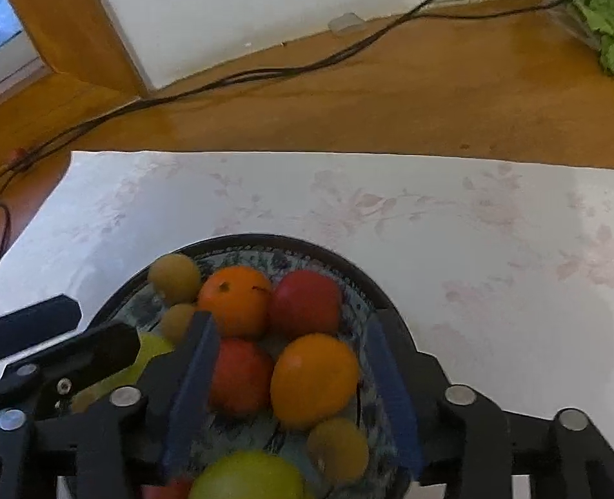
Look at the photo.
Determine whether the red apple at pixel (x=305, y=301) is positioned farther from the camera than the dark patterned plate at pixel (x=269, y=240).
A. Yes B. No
B. No
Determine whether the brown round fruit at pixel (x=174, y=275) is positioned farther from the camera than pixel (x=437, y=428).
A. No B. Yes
B. Yes
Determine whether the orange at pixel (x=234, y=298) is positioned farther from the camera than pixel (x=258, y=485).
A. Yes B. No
A. Yes
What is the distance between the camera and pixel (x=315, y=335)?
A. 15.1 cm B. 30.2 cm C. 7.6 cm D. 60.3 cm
A. 15.1 cm
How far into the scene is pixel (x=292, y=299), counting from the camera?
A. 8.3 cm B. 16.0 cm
B. 16.0 cm
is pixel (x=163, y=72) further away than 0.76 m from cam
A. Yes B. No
B. No
